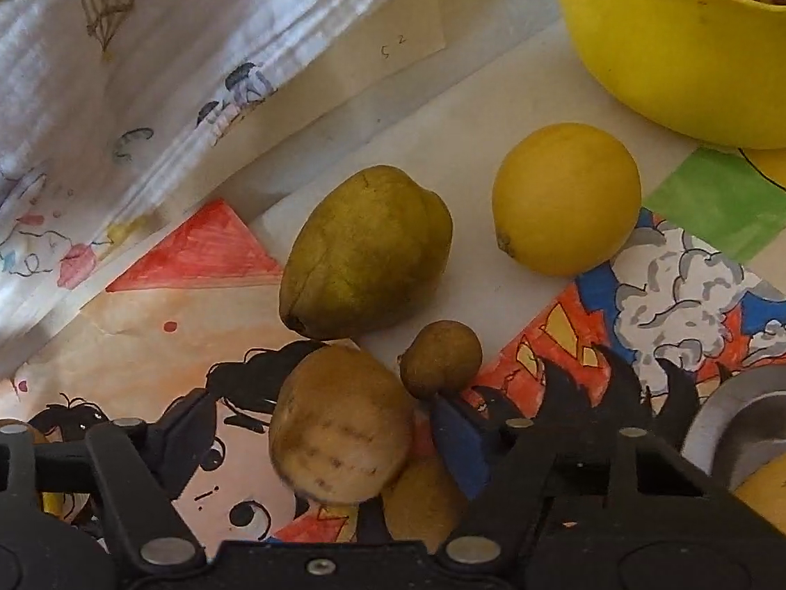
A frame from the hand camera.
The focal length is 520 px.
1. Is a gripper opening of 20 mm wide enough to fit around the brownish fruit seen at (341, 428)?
Nope
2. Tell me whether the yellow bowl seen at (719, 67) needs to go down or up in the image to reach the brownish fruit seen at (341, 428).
Down
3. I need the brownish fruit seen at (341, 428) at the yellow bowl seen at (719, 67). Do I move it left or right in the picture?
Right
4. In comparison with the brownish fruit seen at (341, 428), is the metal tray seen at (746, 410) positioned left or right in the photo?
Right
